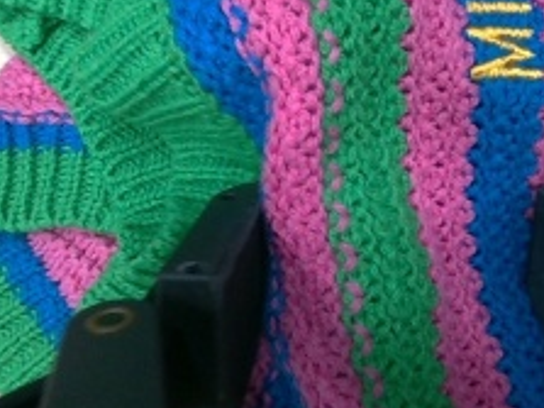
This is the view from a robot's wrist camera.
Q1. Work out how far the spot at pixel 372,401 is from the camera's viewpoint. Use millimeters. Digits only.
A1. 83

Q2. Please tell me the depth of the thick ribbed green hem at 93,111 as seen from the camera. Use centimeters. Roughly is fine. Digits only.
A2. 10

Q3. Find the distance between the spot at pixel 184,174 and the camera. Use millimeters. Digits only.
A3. 98

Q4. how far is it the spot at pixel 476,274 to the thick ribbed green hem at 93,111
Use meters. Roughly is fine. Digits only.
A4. 0.07

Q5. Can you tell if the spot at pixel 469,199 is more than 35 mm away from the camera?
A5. Yes

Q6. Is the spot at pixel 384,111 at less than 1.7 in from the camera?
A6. No

